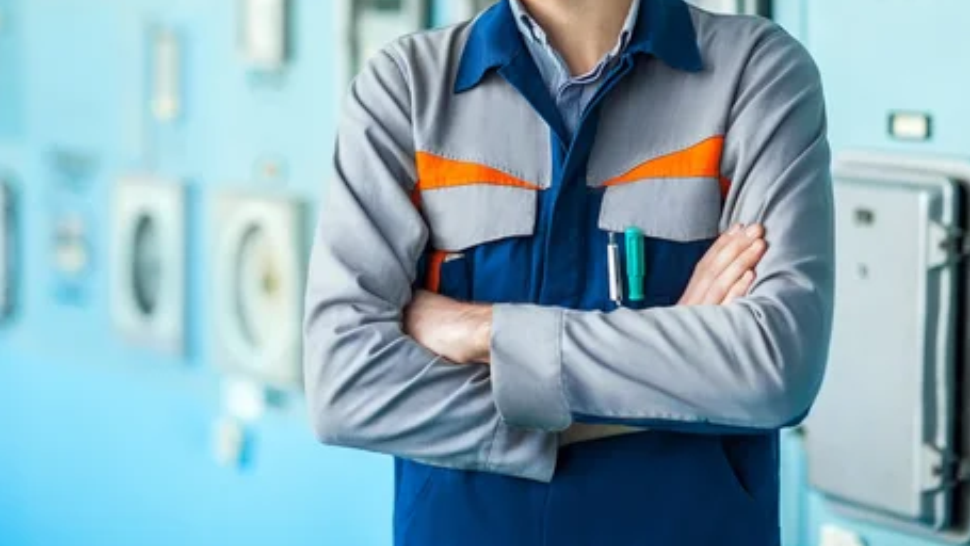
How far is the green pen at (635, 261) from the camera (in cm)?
198.5
